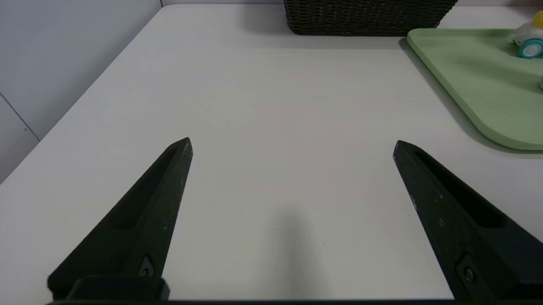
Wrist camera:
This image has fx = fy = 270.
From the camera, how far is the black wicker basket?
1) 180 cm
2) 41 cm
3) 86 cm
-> 2
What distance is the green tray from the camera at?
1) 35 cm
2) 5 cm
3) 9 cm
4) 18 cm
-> 1
